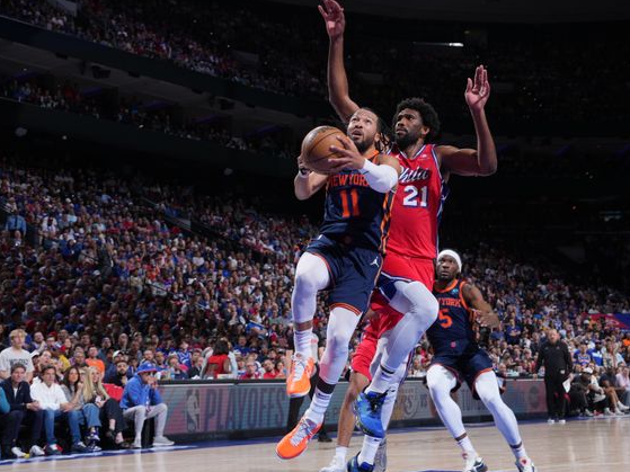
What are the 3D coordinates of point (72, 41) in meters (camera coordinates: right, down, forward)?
(-7.75, -6.24, 29.18)

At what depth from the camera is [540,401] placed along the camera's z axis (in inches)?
885

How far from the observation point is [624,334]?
30.7 metres

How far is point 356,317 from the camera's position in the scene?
21.5ft

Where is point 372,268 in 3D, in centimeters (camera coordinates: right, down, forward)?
(42, 24, 671)

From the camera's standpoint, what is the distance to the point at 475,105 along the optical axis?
23.0 ft

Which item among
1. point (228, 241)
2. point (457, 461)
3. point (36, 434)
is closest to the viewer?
point (457, 461)

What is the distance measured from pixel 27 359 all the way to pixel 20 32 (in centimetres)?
1692

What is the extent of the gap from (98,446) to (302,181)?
8558mm

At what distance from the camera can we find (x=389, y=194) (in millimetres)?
6925

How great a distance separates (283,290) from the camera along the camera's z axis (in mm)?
25035

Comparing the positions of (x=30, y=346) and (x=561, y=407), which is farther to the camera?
(x=561, y=407)

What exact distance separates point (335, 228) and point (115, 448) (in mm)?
8605

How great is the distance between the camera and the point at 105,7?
33.0 m

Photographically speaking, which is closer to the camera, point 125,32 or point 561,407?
point 561,407

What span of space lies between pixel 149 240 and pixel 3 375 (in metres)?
12.2

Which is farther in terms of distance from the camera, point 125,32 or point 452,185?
point 452,185

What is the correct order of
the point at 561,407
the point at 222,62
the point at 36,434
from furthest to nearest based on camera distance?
the point at 222,62, the point at 561,407, the point at 36,434

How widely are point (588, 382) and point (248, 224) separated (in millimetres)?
13737

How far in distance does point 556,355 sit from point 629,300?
20299mm

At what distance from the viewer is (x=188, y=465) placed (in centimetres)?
1064

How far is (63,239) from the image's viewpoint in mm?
22656

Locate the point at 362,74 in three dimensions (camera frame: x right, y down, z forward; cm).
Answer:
(211, -717, 4031)
